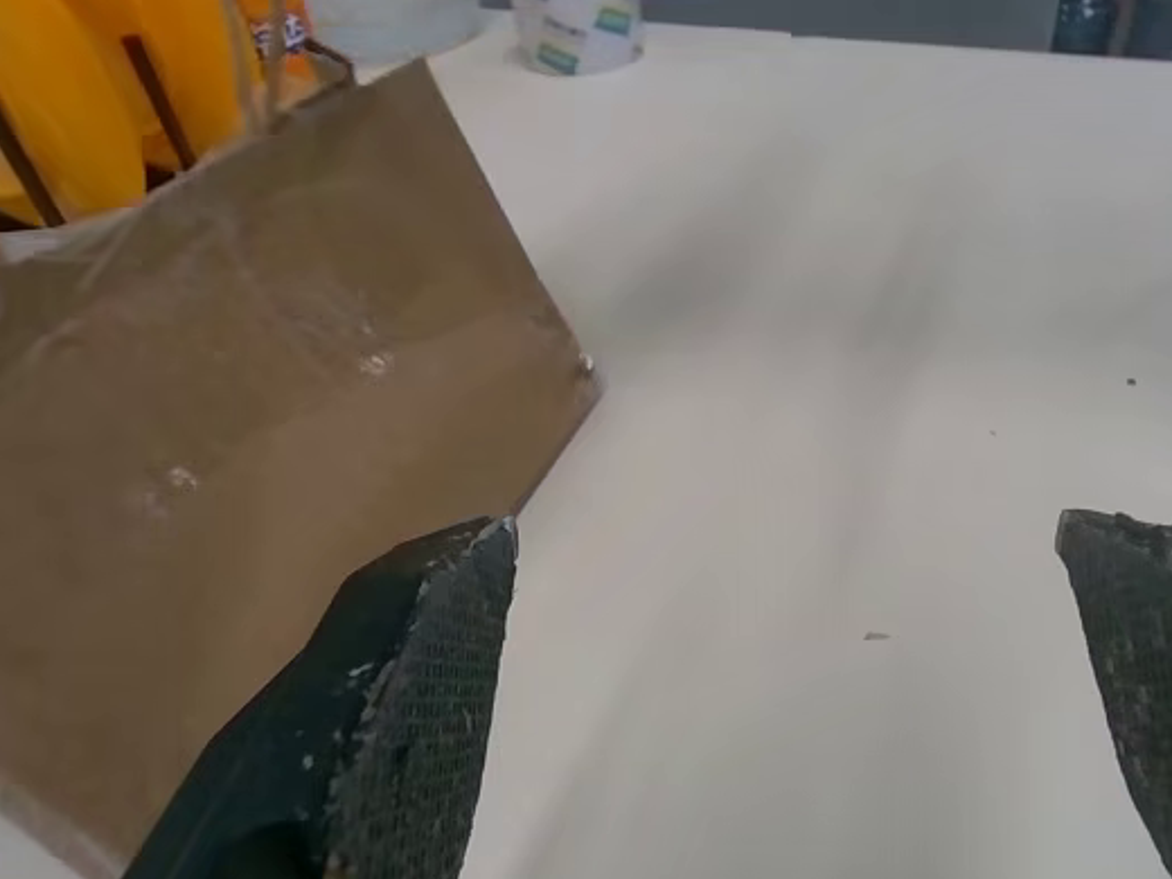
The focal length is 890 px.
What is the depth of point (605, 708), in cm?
23.3
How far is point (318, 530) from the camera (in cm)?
22.6
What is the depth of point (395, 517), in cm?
24.6
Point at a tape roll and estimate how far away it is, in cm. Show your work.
Position in the image: (575, 7)
Endpoints: (514, 21), (642, 11)
Apparent size = √((642 - 514)² + (21 - 11)²) = 128 px
Real size ≈ 9.0 cm
Distance from the camera = focal length · real size / apparent size = 890 · 9.0 / 128 = 62.6 cm
